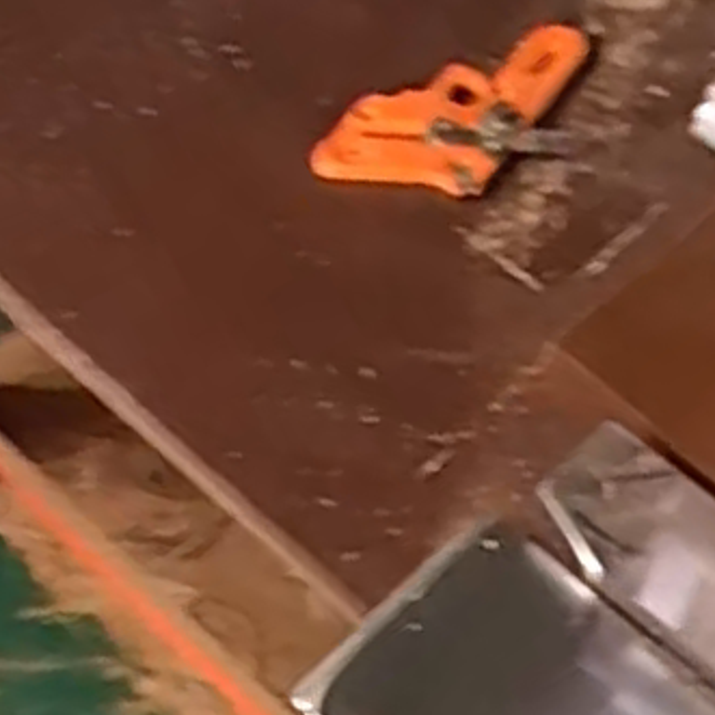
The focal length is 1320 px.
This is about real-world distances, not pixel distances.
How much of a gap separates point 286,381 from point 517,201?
0.581 feet

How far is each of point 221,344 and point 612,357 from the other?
8.30 inches

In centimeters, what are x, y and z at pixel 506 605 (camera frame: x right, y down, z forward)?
(7.1, 11.9, 62.0)

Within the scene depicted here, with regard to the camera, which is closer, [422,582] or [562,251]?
[422,582]

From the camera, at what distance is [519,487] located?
0.671 metres

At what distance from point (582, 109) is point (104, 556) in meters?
0.962

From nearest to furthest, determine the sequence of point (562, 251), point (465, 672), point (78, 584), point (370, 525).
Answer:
point (465, 672) < point (370, 525) < point (562, 251) < point (78, 584)

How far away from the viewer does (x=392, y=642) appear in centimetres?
62.0

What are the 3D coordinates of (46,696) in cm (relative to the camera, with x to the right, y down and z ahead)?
(-34.2, 38.0, 151.1)

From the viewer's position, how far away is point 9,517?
162.9 cm

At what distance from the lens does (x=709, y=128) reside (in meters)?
0.447

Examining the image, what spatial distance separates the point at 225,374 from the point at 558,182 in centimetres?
23.0

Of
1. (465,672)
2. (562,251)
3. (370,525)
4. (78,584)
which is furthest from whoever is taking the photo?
(78,584)

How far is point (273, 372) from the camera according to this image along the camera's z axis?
2.345ft

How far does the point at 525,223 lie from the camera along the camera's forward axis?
764 mm

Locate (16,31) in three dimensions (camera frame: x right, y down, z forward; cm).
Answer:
(-20.6, -19.9, 86.2)

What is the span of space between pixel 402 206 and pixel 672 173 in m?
0.164

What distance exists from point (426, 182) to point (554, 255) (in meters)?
0.088

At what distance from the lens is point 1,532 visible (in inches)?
63.81

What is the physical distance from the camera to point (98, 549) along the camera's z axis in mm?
1587

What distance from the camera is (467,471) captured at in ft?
2.220

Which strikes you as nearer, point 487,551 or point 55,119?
point 487,551

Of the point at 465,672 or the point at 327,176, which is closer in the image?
the point at 465,672
